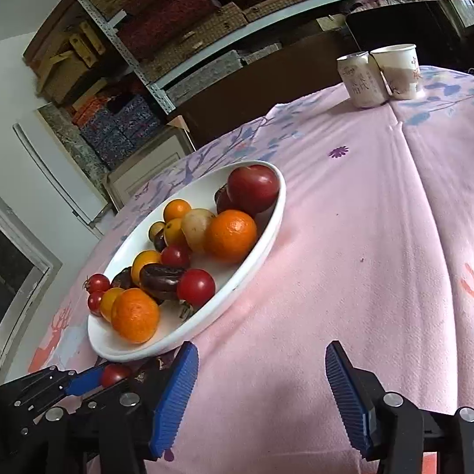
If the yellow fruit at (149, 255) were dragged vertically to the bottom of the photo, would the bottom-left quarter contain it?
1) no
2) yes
2
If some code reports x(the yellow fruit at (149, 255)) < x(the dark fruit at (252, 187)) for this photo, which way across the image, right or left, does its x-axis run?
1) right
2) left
1
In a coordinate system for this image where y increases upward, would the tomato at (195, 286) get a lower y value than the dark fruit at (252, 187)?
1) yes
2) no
1
